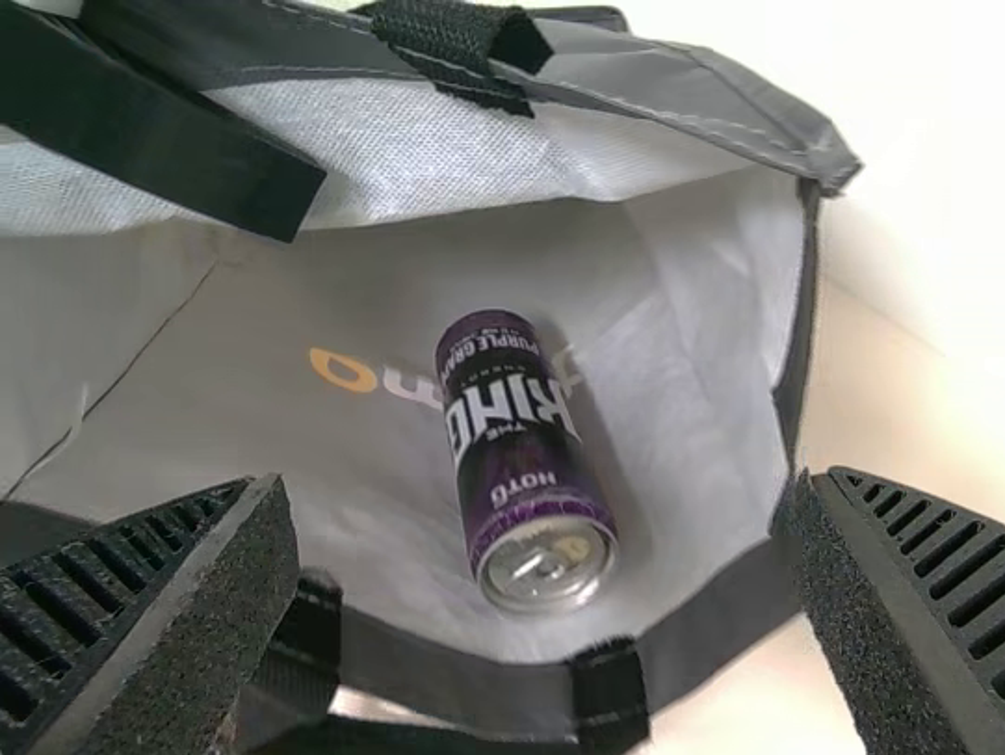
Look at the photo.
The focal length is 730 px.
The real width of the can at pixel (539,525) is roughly 0.05 metres.
